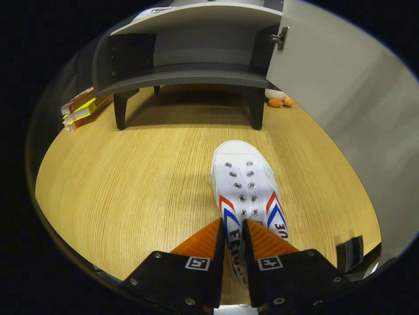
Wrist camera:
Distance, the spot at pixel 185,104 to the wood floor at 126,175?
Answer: about 25.6 cm
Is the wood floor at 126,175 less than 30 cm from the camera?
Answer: yes
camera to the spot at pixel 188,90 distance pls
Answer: about 43.8 cm
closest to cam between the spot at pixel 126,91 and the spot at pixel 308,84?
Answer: the spot at pixel 308,84
